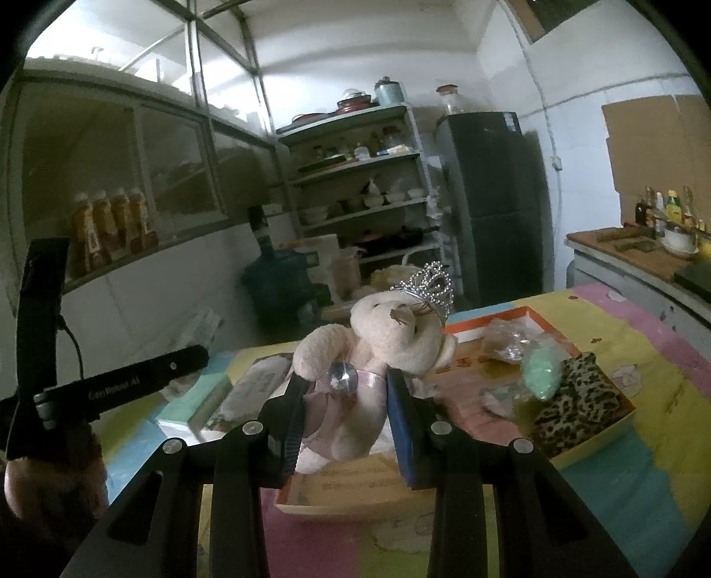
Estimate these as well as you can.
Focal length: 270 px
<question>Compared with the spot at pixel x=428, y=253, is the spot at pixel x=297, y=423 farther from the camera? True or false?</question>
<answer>False</answer>
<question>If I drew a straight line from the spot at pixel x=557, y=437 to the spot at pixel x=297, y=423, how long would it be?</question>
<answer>Approximately 20.9 cm</answer>
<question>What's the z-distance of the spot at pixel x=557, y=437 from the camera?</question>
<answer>Approximately 15.4 cm</answer>
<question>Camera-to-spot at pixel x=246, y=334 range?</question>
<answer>Approximately 100.0 cm</answer>
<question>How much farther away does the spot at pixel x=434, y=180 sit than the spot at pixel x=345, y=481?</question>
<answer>Approximately 177.3 cm</answer>
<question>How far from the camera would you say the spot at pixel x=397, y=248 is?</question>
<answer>Approximately 196.8 cm</answer>
